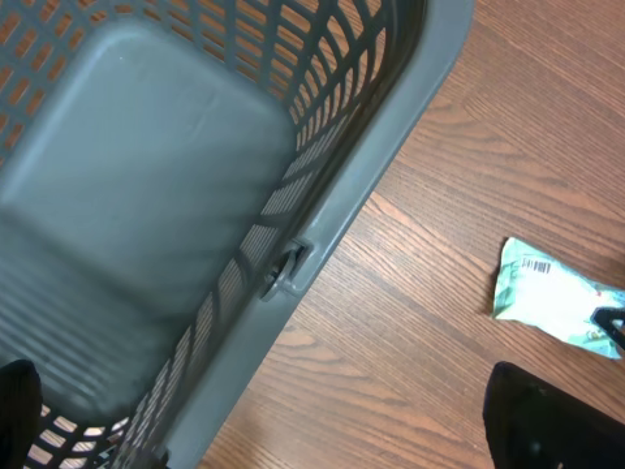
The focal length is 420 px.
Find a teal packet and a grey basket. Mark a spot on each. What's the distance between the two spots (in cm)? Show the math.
Teal packet: at (548, 298), depth: about 43.2 cm
Grey basket: at (190, 125), depth: about 41.8 cm
Gap across the image: about 40.5 cm
Depth gap = 43.2 - 41.8 = 1.4 cm
Total distance = sqrt(gap across the image^2 + depth gap^2) = sqrt(40.5^2 + 1.4^2) = 40.5 cm
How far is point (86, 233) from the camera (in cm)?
41.7
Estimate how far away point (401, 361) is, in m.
0.436
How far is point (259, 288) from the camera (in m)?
0.167
